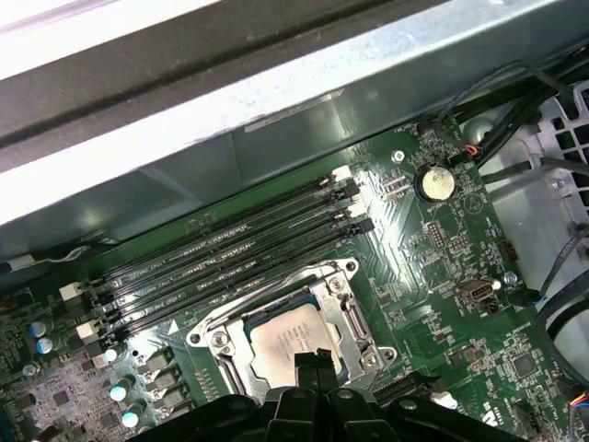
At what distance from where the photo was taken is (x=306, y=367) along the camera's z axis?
13.9 cm

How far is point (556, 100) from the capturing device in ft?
0.72

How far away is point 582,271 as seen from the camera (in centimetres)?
24.1

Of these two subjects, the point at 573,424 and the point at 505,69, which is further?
the point at 573,424

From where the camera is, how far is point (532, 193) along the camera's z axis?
0.785ft

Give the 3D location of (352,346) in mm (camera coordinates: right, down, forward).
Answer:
(33, 67, 201)

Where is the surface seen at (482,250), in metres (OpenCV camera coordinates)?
(0.114, 0.015, 0.219)

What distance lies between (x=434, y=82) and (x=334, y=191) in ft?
0.24

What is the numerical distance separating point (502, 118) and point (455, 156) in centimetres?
5.9

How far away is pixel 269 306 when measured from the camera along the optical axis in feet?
0.64

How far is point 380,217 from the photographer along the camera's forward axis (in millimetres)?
212

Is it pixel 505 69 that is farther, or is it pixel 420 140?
pixel 420 140

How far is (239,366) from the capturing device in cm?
19.4

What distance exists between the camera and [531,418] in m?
0.21

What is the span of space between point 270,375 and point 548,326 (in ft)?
0.59

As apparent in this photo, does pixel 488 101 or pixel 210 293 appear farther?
pixel 488 101

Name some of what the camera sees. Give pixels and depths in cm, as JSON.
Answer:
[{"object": "cpu", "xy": [286, 343], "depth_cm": 19.5}]

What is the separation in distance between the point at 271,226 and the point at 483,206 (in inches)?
5.07
